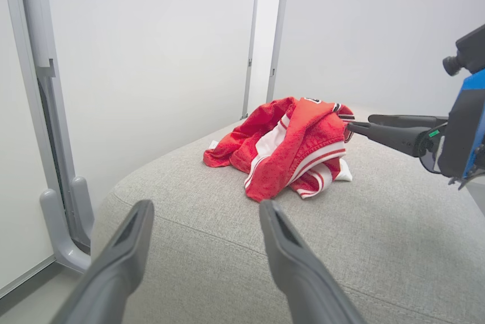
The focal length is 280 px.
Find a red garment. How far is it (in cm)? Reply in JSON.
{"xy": [284, 147], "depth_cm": 33.1}
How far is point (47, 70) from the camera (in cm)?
54.2
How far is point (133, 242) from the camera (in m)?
0.085
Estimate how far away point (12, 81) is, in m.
0.490
